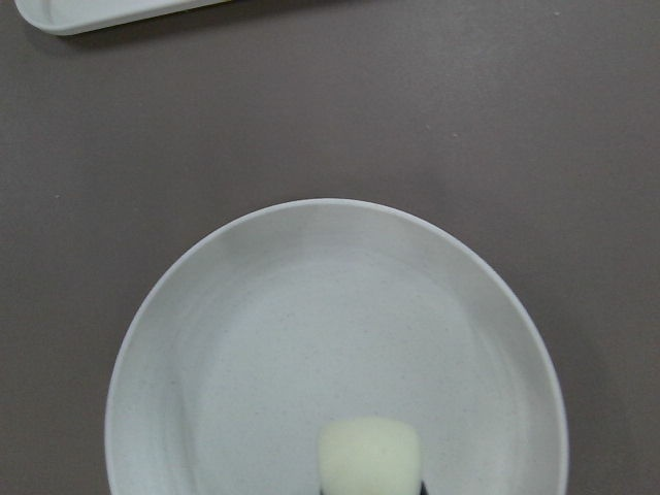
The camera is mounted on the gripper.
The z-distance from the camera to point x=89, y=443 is 241 mm.
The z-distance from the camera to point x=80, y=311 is 255 mm.
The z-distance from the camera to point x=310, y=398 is 228 mm.
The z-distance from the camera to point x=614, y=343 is 220 mm.
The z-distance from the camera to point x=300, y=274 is 239 mm.
